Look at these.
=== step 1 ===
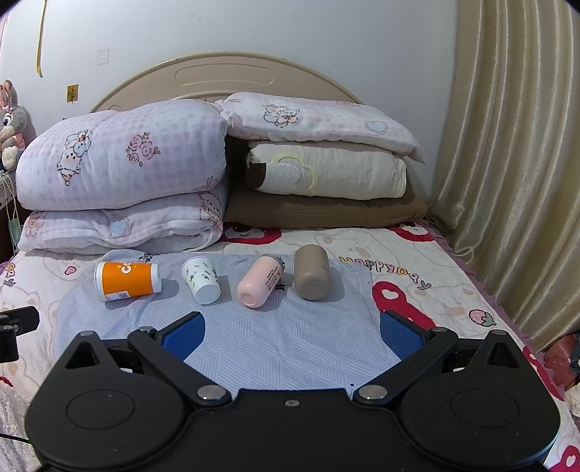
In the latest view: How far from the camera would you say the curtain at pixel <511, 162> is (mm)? 785 millimetres
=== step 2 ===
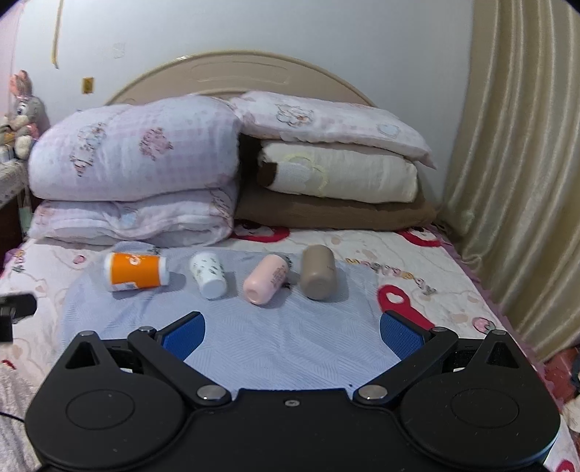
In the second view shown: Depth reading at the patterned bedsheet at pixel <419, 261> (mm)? 748 millimetres
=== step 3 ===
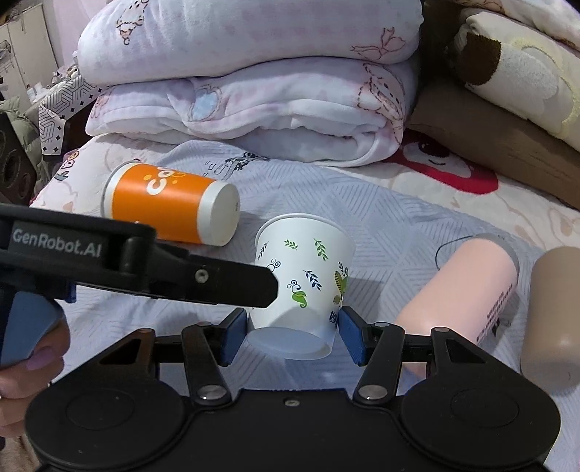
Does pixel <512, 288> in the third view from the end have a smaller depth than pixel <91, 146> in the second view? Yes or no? no
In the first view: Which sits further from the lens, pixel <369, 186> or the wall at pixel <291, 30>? the wall at pixel <291, 30>
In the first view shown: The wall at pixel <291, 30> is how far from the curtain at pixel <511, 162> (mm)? 1048 millimetres
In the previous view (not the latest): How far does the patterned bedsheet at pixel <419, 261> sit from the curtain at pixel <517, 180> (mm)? 608 millimetres
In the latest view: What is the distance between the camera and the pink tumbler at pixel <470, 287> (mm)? 149 millimetres
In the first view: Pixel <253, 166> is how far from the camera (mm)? 719 millimetres
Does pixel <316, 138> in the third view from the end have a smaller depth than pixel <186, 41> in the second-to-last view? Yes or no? yes
